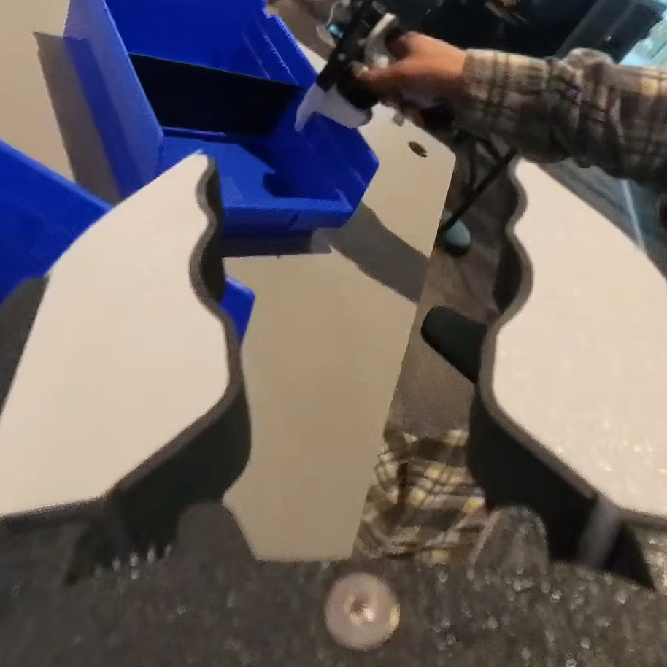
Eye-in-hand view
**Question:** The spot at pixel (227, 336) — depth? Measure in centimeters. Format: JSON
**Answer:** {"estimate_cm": 8.3}

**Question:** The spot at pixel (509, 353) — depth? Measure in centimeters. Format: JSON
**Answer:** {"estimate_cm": 8.0}

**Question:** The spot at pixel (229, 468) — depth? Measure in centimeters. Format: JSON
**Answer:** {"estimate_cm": 8.0}

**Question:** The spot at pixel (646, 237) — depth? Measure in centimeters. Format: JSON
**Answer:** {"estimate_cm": 341.9}

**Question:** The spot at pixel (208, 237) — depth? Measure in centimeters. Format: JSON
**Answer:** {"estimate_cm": 9.8}

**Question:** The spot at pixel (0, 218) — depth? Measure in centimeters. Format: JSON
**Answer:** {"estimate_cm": 34.2}

